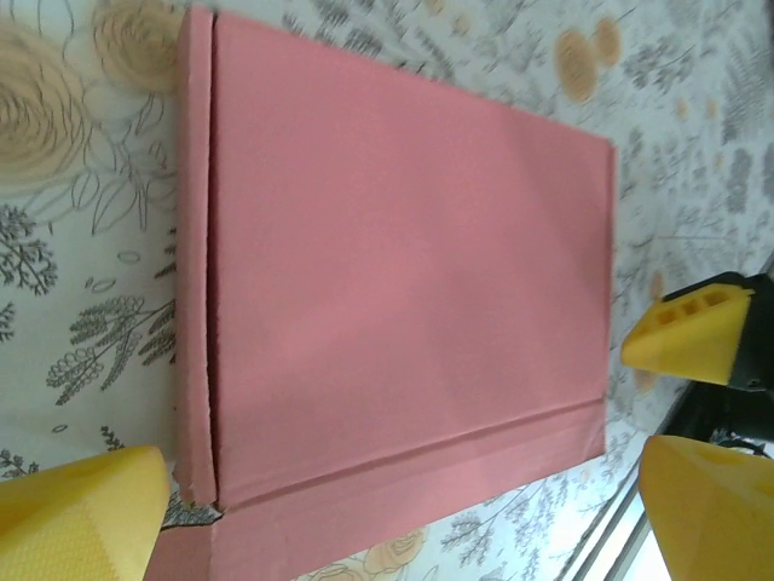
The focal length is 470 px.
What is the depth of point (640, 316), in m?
0.32
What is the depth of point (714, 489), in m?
0.07
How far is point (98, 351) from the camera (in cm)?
12.9
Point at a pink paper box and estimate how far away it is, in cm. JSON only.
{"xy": [396, 235], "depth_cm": 14.6}
